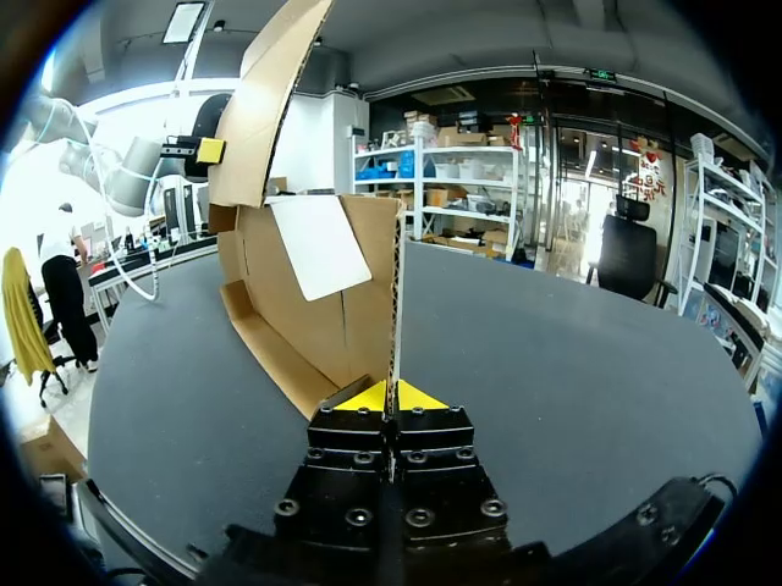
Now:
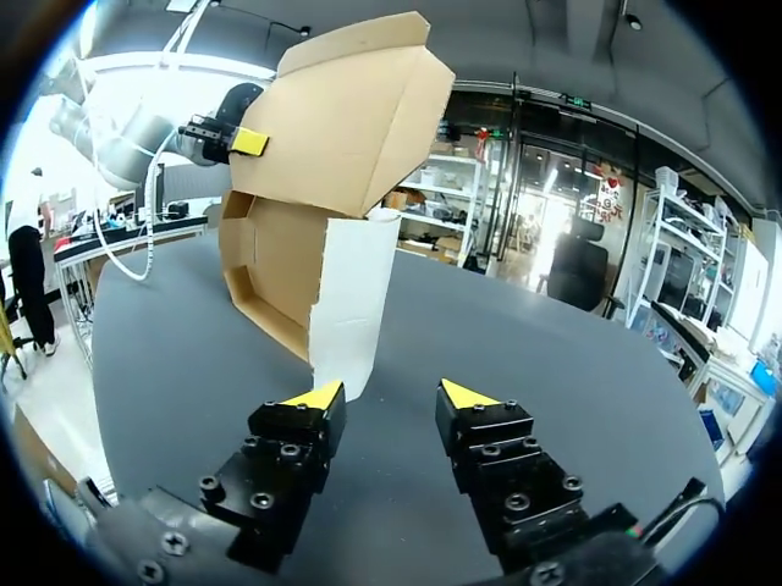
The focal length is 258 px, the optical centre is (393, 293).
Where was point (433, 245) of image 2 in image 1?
[479, 240]
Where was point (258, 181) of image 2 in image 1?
[219, 189]
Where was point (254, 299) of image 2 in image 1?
[252, 315]
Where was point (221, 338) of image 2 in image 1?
[207, 358]
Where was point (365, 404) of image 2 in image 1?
hidden
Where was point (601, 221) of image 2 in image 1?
[645, 200]
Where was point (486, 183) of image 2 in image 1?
[526, 171]
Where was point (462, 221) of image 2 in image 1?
[506, 213]
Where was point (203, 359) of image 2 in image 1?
[184, 380]
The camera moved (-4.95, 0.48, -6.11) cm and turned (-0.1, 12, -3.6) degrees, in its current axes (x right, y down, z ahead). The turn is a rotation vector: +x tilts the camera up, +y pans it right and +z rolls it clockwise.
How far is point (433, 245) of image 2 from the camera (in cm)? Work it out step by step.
In image 1: (479, 240)
Lens distortion: small
Without the rotation = (479, 240) rotated by (0.1, -12, 3.6) degrees = (425, 246)
Disparity in x = 425 - 433 = -8 px, too small to triangulate
Depth ≈ 287.1 cm
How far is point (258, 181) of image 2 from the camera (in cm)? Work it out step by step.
In image 1: (219, 189)
Lens distortion: too large to triangulate
Depth ≈ 19.9 cm
